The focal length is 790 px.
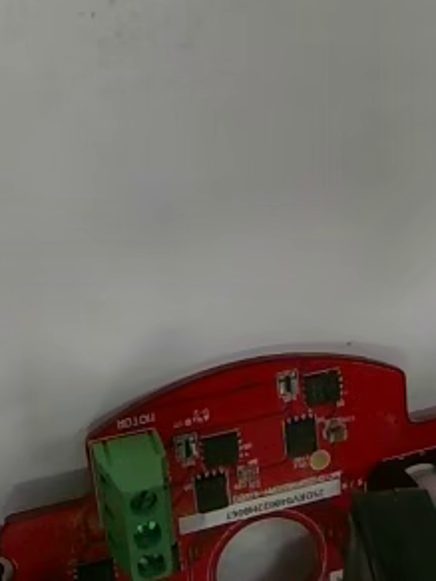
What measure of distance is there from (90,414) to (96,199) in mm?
35

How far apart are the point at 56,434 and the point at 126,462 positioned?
1.3 cm

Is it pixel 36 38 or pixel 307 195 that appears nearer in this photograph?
pixel 36 38

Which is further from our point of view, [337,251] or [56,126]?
[337,251]

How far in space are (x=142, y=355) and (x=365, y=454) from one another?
0.142 ft

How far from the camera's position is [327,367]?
132 millimetres

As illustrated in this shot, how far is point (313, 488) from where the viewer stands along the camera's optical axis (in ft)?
0.455

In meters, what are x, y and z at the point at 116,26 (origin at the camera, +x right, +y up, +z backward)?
(-0.014, 0.035, -0.100)

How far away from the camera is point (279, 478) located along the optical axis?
0.136 meters

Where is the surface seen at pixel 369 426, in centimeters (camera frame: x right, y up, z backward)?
(2.5, -2.2, -13.8)

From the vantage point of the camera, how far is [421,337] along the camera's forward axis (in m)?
0.137

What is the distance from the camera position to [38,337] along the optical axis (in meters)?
0.117

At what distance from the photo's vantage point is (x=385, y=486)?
0.460 feet

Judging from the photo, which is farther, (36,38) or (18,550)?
(18,550)

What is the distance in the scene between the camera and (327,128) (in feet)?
0.378

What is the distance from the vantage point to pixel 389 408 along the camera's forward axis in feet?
0.453

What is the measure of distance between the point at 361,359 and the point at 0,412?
58 millimetres

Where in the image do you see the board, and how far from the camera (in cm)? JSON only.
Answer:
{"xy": [245, 572], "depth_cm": 14.3}
